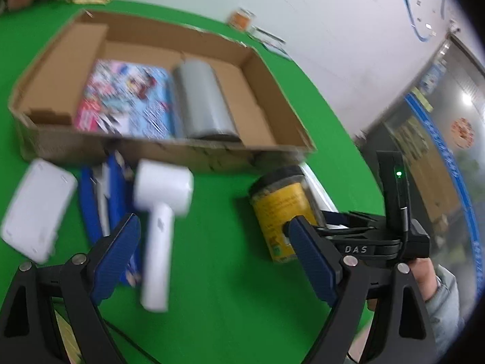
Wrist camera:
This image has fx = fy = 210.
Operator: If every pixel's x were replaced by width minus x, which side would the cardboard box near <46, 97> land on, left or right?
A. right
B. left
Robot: A. right
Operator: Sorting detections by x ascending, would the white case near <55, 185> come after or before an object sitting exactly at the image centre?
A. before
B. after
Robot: A. before
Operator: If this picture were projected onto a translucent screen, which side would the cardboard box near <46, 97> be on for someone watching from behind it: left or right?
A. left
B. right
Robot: B. right
